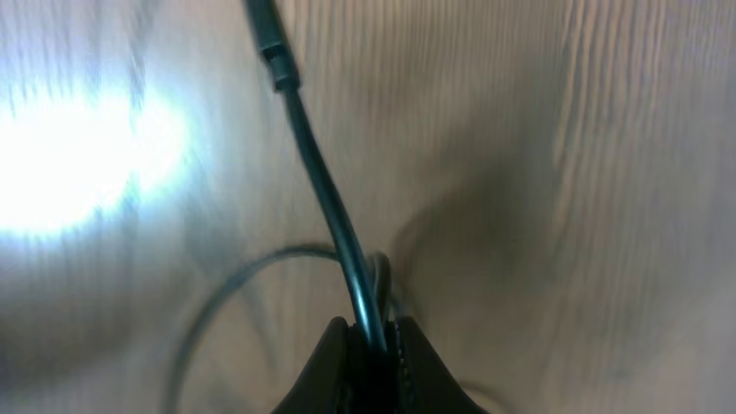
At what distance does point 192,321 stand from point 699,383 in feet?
1.285

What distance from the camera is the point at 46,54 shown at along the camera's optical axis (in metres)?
0.178

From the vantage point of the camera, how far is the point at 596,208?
26.0 centimetres

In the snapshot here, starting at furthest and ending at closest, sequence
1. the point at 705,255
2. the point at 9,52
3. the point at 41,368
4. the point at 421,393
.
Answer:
the point at 705,255 → the point at 41,368 → the point at 9,52 → the point at 421,393

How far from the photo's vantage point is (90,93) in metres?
0.184

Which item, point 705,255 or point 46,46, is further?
point 705,255

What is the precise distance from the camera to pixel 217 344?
21.3 cm

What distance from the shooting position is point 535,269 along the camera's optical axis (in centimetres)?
25.5

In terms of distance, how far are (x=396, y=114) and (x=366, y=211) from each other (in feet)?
0.195

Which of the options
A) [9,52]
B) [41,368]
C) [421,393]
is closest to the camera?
[421,393]

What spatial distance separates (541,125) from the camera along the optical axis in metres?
0.242

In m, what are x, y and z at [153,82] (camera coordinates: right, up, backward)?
(-0.111, 0.064, -0.189)

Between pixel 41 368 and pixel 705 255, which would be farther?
pixel 705 255

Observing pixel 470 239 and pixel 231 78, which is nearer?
pixel 231 78

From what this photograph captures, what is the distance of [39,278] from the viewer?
0.189 metres

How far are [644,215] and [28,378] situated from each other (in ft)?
1.300

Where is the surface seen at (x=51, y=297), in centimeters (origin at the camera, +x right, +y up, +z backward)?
(-16.6, -4.6, -19.1)

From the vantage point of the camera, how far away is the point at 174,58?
19.0 cm

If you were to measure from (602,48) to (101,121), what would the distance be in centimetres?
30.1

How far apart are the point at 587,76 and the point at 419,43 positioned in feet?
0.390

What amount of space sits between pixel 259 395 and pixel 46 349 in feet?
0.373

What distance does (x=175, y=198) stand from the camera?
19.9 centimetres

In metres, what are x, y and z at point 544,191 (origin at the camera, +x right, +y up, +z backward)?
(0.116, 0.011, -0.249)
